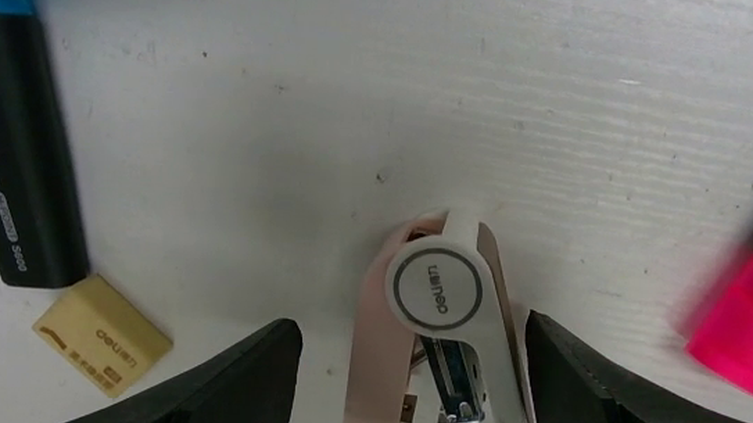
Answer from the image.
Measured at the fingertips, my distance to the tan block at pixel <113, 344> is 0.089 metres.
